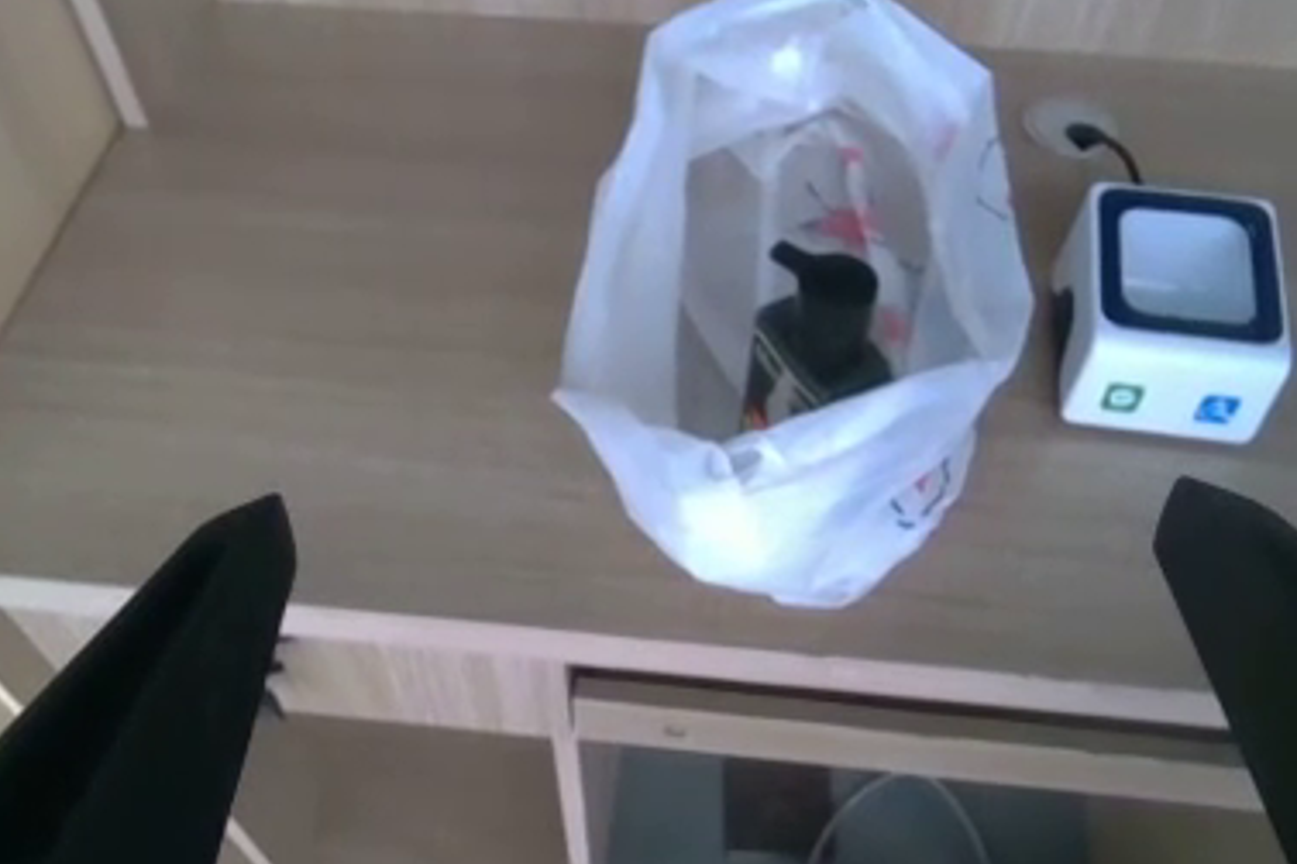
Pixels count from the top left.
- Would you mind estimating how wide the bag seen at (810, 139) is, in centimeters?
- approx. 19.3 centimeters
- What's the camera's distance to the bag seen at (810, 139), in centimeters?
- approx. 65.5 centimeters
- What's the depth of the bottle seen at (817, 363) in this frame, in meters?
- approx. 0.450 meters
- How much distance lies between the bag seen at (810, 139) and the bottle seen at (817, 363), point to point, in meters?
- approx. 0.267 meters
